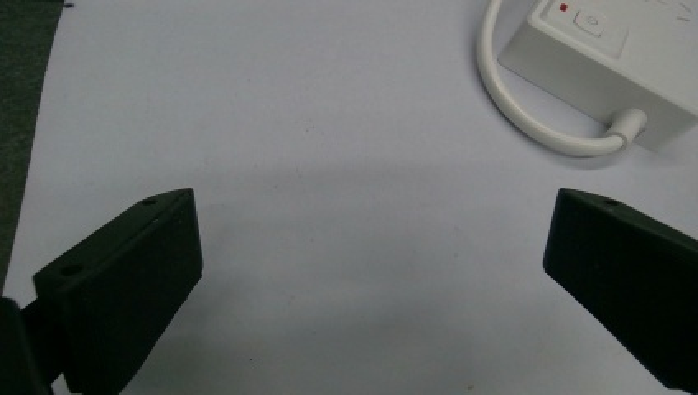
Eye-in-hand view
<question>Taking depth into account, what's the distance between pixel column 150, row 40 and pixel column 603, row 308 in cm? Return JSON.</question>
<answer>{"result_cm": 17.8}</answer>
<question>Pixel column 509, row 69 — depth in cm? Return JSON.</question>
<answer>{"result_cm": 17.7}</answer>
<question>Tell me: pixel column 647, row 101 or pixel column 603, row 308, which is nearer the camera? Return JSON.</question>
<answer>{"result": "pixel column 603, row 308"}</answer>
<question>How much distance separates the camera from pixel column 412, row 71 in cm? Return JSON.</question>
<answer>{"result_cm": 16.5}</answer>
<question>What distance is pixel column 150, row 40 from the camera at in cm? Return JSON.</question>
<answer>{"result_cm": 14.6}</answer>
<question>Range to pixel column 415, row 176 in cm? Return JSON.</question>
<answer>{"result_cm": 13.7}</answer>
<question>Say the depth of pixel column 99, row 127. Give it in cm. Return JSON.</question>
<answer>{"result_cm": 12.4}</answer>
